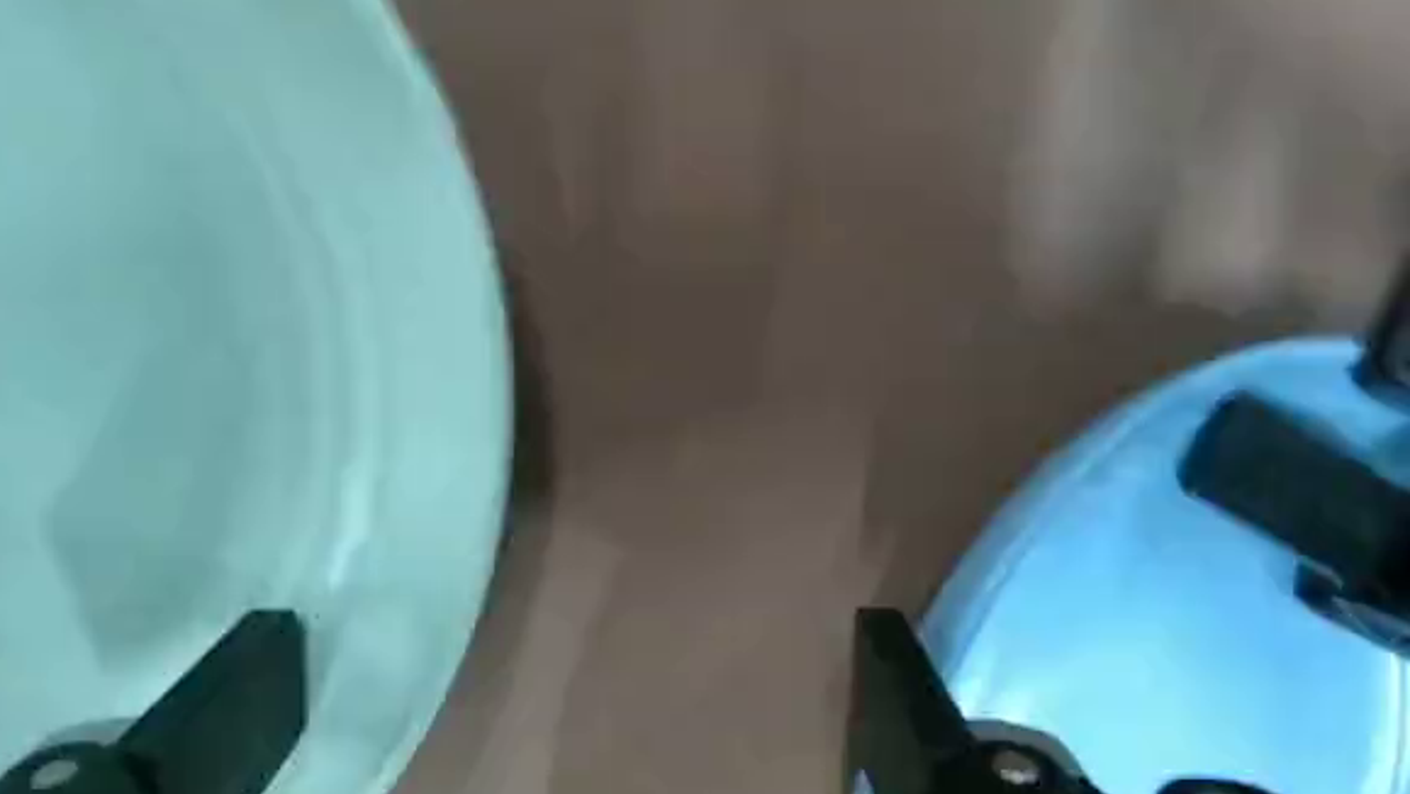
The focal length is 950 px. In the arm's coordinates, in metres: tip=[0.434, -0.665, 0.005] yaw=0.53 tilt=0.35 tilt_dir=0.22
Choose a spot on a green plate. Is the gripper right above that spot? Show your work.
Green plate: at (183, 376)
Where the gripper would land: (563, 580)
Error right in the image: about -0.058 m
Error up in the image: about 0.044 m
Image right, in the arm's axes = (cos(yaw), sin(yaw)) = (cos(0.53), sin(0.53)) = (0.863, 0.506)
Image up, in the arm's axes = (-sin(yaw), cos(yaw)) = (-0.506, 0.863)
Move = error right * image right + error up * image up = -0.058 * (0.863, 0.506) + 0.044 * (-0.506, 0.863) = (-0.072, 0.009) m
Target = tip + move = (0.434, -0.665) + (-0.072, 0.009) = (0.362, -0.656) m
Distance to move = sqrt((-0.072)^2 + 0.009^2) = 0.073 m
Lined up (within 0.02 m)? 0.073 >= 0.02, so no
